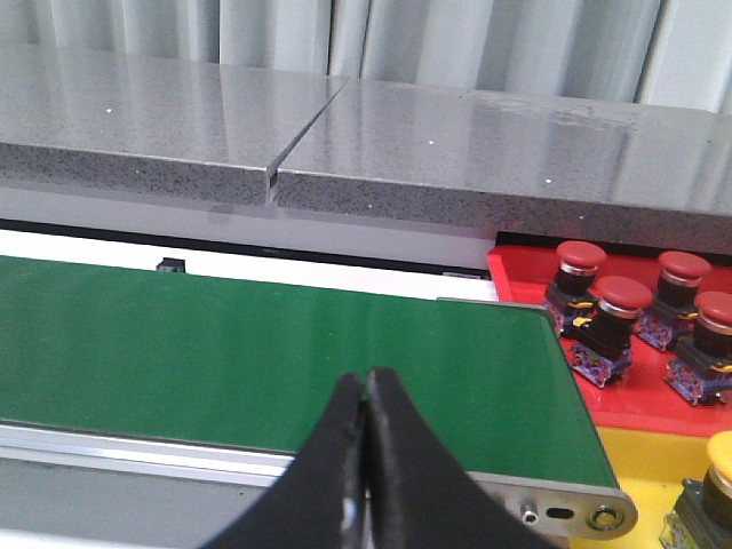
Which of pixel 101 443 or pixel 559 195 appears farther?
pixel 559 195

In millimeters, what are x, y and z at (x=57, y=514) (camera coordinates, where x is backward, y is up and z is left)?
(-271, -121, 150)

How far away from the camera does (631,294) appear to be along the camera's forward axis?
0.377m

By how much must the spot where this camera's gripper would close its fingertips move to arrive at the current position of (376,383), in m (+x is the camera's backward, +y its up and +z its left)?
(0.012, 0.009, -0.001)

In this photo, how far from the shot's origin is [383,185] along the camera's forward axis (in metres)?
0.510

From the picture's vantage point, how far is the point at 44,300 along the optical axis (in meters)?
0.338

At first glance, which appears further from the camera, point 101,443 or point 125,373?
point 125,373

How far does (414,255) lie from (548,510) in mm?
337

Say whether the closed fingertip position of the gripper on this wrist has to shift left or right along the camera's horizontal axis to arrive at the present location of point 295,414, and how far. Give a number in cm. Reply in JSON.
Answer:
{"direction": "left", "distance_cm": 3.6}

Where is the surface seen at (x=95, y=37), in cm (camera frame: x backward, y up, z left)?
(-106.1, 42.3, 51.6)

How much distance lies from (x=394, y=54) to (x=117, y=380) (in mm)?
838

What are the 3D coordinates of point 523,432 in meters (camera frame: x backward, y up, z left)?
(-0.263, -0.080, -0.072)

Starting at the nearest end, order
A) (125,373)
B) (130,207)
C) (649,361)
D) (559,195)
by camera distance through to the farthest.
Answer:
(125,373)
(649,361)
(559,195)
(130,207)

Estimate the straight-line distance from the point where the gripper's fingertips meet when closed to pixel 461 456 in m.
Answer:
0.146

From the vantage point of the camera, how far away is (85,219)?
1.895 feet

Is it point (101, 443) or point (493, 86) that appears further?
point (493, 86)

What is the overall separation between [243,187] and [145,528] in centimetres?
32.3

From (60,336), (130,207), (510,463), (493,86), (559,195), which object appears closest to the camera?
(510,463)

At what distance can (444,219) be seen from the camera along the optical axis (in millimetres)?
517

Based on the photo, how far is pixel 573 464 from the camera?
0.809 ft

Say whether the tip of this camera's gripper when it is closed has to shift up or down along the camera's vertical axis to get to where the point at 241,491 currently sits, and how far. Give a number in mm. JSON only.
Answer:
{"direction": "down", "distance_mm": 70}

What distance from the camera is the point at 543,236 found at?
519 millimetres

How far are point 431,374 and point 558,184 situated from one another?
30.6 cm

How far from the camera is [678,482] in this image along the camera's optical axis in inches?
12.68

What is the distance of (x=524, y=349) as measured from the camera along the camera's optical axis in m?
0.324

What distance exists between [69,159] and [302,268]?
0.242 meters
